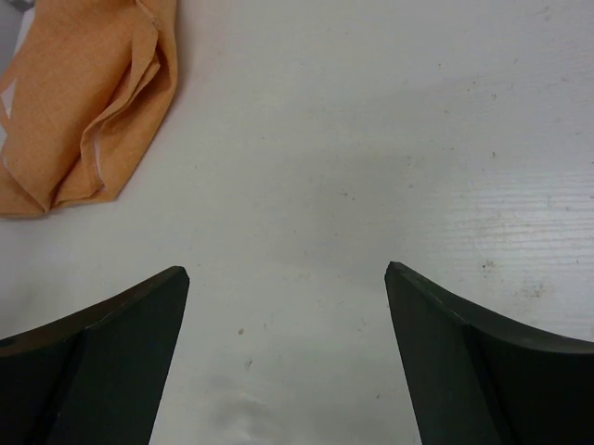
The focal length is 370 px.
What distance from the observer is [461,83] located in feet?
0.890

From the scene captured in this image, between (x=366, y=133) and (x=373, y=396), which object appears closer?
(x=373, y=396)

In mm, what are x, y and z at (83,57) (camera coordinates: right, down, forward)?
(-260, -202, 436)

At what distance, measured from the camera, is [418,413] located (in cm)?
11.3

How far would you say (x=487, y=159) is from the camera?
0.253 m

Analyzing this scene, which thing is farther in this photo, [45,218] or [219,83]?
[45,218]

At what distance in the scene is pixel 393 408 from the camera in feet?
0.808

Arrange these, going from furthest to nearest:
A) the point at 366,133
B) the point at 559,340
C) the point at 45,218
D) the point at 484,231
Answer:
the point at 45,218
the point at 366,133
the point at 484,231
the point at 559,340

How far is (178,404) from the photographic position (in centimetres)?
32.4

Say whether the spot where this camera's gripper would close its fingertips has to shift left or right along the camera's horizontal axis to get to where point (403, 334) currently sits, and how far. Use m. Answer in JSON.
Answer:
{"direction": "right", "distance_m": 0.041}

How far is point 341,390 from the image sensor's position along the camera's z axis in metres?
0.264

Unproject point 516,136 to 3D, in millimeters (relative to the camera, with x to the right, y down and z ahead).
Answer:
(148, -60, 248)

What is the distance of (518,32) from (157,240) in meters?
0.359

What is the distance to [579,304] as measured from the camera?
21.5cm

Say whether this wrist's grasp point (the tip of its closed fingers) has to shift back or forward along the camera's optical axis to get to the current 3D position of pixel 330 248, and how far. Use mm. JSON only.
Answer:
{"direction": "forward", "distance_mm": 141}

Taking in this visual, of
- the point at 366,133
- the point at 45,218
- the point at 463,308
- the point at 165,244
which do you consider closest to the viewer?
the point at 463,308

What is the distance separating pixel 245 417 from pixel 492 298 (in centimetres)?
20.7

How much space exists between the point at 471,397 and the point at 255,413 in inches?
9.91

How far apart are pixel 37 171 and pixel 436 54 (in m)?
0.435

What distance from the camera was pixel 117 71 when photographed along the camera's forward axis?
1.430ft

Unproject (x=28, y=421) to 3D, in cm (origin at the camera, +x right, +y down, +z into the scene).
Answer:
(-4.8, 3.5, 6.4)

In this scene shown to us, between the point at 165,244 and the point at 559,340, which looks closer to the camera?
the point at 559,340

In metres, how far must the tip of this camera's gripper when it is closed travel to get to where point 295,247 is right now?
0.156

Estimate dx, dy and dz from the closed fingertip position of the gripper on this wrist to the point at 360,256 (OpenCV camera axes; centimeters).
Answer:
(5.2, 0.4, 12.9)

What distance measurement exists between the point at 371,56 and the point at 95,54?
0.338 m

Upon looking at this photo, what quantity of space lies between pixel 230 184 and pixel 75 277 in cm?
23.0

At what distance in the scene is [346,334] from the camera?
271 mm
